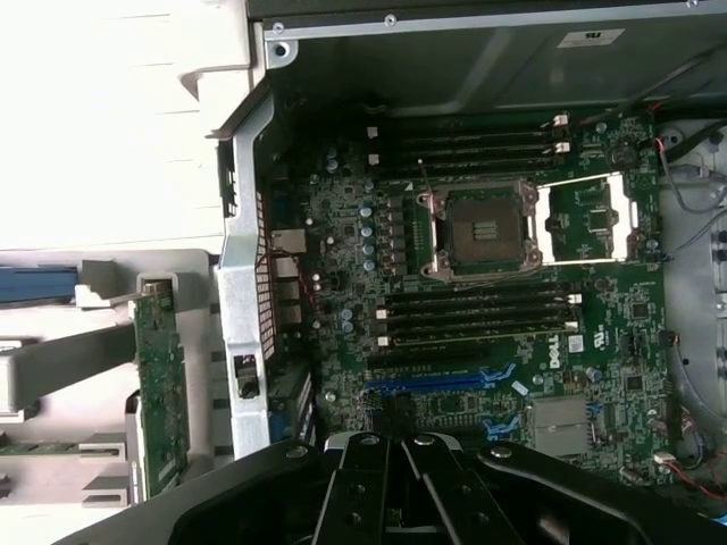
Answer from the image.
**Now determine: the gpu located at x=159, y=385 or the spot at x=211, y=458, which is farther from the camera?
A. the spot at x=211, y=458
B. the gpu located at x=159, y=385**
A

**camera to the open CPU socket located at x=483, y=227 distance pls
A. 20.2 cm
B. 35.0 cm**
B

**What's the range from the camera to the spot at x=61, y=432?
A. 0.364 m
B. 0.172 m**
A

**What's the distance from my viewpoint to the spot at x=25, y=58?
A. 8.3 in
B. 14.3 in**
B

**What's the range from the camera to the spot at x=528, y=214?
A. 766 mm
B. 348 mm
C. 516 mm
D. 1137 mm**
B

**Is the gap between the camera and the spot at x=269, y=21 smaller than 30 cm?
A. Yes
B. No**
A

